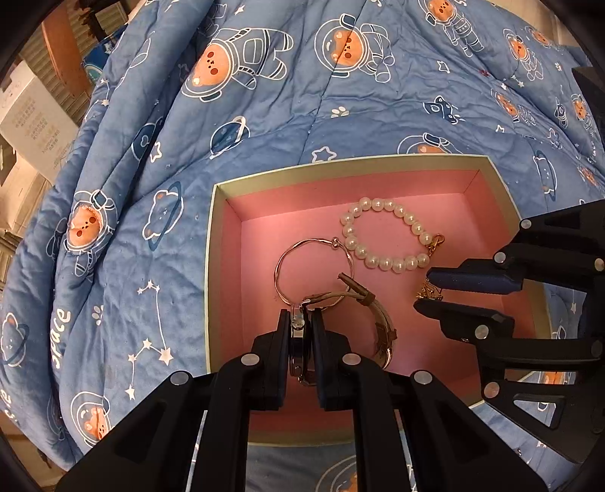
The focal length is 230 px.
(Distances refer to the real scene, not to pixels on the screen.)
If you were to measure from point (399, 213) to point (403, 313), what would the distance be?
0.237 feet

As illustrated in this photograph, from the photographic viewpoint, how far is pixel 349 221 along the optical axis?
0.530 feet

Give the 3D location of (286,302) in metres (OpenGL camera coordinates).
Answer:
(-0.010, -0.031, -0.149)

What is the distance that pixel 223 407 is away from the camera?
2.11 inches

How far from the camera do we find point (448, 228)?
153 millimetres

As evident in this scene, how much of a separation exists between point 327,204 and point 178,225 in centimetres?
12.7

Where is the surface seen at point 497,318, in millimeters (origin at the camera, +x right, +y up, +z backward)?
(86, -28, -73)

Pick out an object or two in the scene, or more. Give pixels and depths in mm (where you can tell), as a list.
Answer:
- quilt [264,113]: 207 mm
- beige-strap watch [383,325]: 124 mm
- pink-lined box [227,242]: 143 mm
- thin rose-gold bangle [281,261]
- pearl bracelet [382,206]

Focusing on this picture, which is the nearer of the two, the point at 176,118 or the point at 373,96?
the point at 176,118

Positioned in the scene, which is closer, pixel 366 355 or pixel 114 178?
pixel 366 355

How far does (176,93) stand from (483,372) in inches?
12.89

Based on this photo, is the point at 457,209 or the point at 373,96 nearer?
the point at 457,209

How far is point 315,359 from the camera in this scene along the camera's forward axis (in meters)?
0.09

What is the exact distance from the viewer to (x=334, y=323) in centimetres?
14.2

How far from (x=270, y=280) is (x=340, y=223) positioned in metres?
0.06

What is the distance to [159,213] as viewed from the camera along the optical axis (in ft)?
0.61

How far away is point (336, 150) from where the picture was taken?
191 millimetres

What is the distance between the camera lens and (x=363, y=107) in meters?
0.21
